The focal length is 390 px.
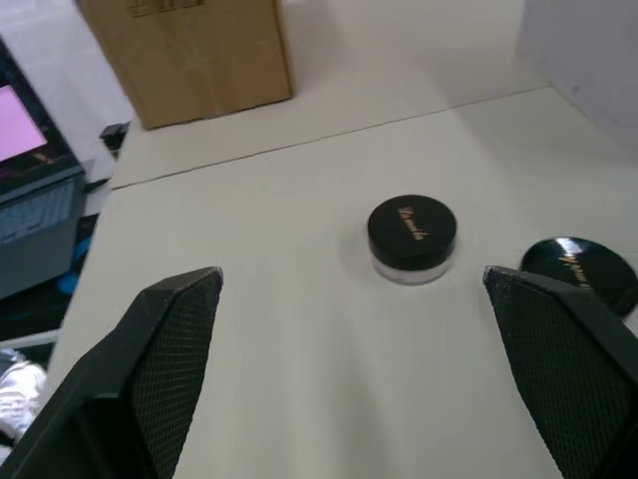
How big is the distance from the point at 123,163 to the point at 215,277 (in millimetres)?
369

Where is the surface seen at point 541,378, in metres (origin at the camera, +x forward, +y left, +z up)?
(0.077, -0.045, -0.028)

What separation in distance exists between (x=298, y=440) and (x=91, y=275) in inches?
8.38

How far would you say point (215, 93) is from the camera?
40.2cm

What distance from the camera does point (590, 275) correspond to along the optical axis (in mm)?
189

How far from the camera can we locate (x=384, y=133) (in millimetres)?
345

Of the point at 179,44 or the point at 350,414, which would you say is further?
the point at 179,44

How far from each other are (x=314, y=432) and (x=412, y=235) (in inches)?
4.63

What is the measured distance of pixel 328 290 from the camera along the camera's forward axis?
241mm

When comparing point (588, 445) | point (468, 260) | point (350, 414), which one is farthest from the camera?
point (468, 260)

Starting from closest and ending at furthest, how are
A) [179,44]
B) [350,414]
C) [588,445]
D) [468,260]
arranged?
[588,445], [350,414], [468,260], [179,44]

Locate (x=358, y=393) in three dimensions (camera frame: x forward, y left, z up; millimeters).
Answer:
(196, -21, -79)

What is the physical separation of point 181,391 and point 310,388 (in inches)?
5.58

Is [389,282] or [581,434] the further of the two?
[389,282]

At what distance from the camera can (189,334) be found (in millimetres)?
78

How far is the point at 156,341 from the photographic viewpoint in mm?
64

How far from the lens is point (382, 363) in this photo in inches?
8.04

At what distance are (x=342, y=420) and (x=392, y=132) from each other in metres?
0.243

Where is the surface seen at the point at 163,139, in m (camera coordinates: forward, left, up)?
(0.424, 0.164, 0.104)

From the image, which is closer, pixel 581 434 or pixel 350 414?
pixel 581 434

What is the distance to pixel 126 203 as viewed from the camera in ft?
1.180

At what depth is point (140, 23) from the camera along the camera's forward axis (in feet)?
1.156

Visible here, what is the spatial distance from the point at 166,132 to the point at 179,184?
4.00 inches
